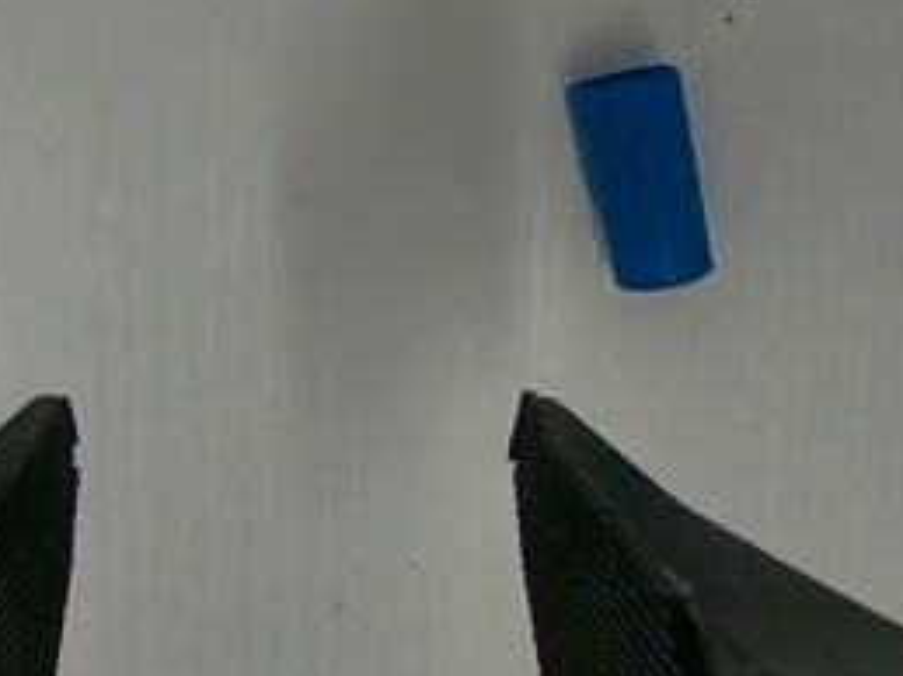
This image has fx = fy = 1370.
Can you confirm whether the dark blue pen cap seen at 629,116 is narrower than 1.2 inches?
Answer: Yes.
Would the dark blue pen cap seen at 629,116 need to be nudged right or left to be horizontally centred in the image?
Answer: Left.
